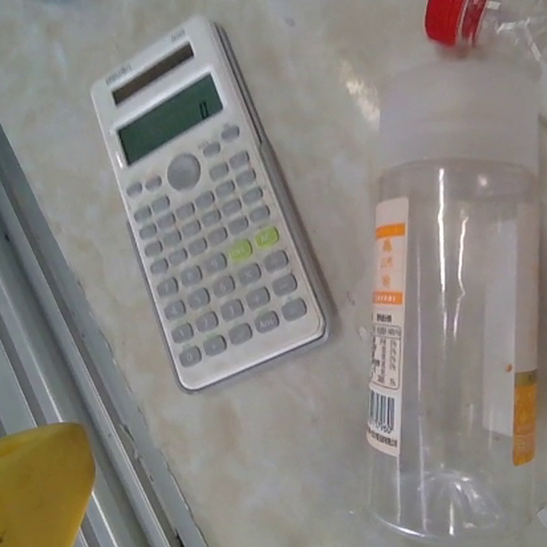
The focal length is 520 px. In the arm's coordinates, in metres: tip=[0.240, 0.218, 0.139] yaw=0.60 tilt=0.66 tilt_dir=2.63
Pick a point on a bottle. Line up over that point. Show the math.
Bottle: pixel (452, 412)
Going straight down, the gripper lands at: (425, 392)
Gap right in the image: about 0.008 m
Gap up in the image: about -0.006 m
Image right, in the arm's axes = (cos(yaw), sin(yaw)) = (cos(0.60), sin(0.60)) = (0.825, 0.565)
Image up, in the arm's axes = (-sin(yaw), cos(yaw)) = (-0.565, 0.825)
Move = gap right * image right + gap up * image up = 0.008 * (0.825, 0.565) + (-0.006) * (-0.565, 0.825) = (0.010, 0.000) m
New position = tip + move = (0.240, 0.218) + (0.010, 0.000) = (0.250, 0.218) m
Length of the move = sqrt(0.010^2 + 0.000^2) = 0.010 m
Already lined up (within 0.02 m)? 0.010 < 0.02, so yes
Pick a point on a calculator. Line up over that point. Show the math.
Calculator: pixel (225, 254)
Going straight down, the gripper lands at: (425, 392)
Gap right in the image: about -0.096 m
Gap up in the image: about 0.053 m
Image right, in the arm's axes = (cos(yaw), sin(yaw)) = (cos(0.60), sin(0.60)) = (0.825, 0.565)
Image up, in the arm's axes = (-sin(yaw), cos(yaw)) = (-0.565, 0.825)
Move = gap right * image right + gap up * image up = -0.096 * (0.825, 0.565) + 0.053 * (-0.565, 0.825) = (-0.109, -0.011) m
New position = tip + move = (0.240, 0.218) + (-0.109, -0.011) = (0.131, 0.207) m
Length of the move = sqrt((-0.109)^2 + (-0.011)^2) = 0.110 m
Already lined up (within 0.02 m)? 0.110 >= 0.02, so no
